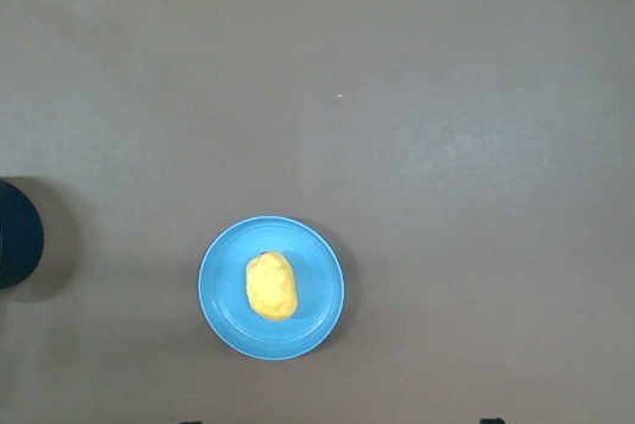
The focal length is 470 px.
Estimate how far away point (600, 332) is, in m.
0.647
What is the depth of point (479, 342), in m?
0.654
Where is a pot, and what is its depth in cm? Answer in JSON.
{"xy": [10, 236], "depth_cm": 58.3}
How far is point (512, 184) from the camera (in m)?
0.623
